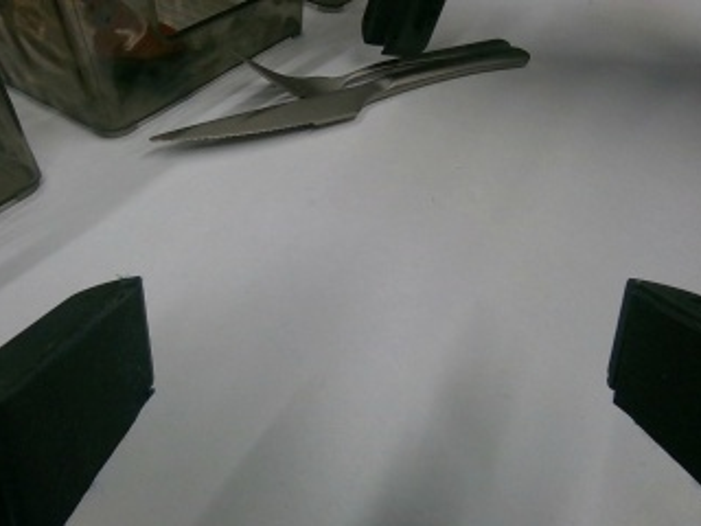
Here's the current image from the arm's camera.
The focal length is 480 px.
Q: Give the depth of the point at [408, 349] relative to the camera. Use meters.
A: ~0.155 m
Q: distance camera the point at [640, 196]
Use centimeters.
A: ~22.4 cm
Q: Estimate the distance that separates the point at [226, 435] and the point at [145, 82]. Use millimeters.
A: ~156 mm
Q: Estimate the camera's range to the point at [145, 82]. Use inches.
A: ~8.0 in
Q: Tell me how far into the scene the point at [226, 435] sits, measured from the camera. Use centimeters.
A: ~12.9 cm
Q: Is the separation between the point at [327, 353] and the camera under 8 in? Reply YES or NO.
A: YES
